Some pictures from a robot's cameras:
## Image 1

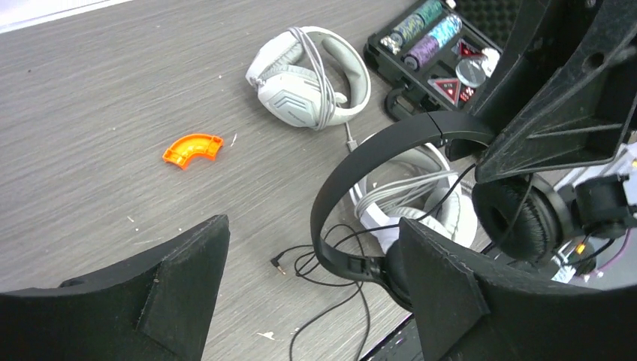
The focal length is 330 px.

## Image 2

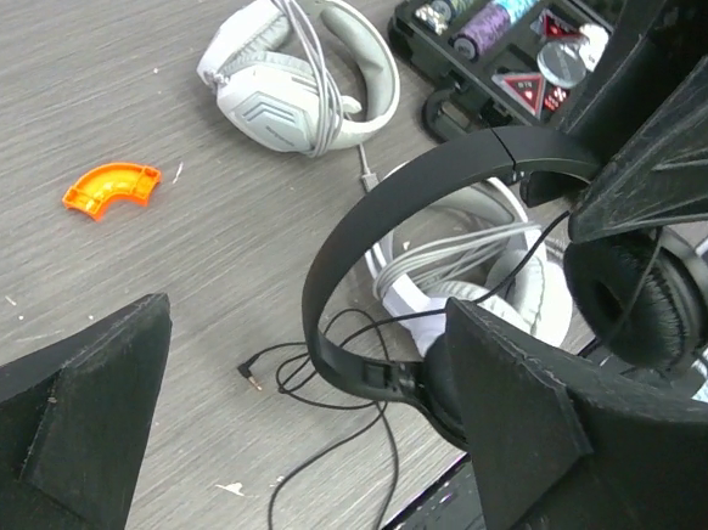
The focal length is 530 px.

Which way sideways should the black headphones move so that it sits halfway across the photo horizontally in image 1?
left

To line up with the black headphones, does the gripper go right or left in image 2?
right

